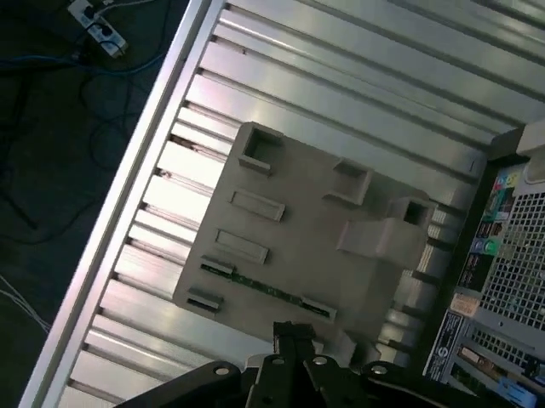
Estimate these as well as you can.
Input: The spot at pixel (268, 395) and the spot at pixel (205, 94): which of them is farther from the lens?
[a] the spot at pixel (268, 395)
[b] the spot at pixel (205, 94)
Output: b
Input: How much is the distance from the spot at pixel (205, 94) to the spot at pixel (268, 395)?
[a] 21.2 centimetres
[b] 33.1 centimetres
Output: b
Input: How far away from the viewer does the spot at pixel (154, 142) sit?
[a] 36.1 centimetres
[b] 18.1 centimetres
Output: a
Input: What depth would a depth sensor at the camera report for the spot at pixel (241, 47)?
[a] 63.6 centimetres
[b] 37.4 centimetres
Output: b
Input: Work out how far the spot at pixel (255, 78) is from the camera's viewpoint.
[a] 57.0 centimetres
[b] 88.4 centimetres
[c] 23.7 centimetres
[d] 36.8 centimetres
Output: d
